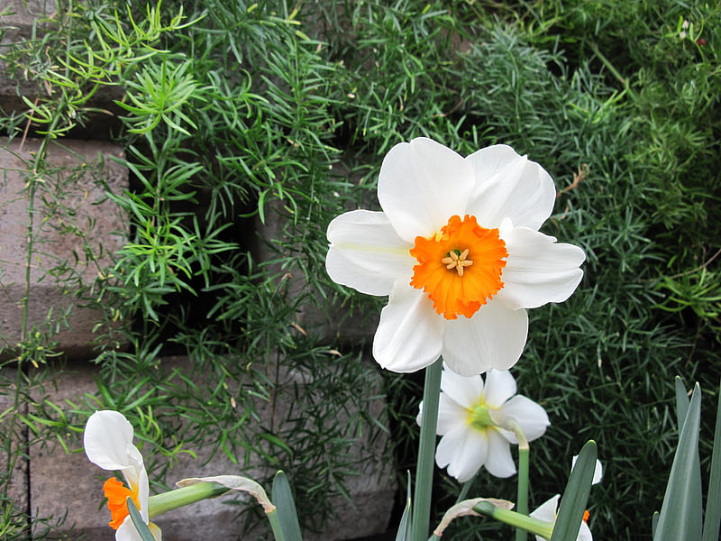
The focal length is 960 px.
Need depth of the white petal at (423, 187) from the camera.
30.8 centimeters

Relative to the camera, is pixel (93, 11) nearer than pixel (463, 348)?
No

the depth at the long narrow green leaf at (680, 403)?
34.5 centimeters

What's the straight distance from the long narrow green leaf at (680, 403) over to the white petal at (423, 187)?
12.6 centimeters

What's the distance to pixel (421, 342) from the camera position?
30.7 centimeters

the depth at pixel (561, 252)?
30.6 centimeters

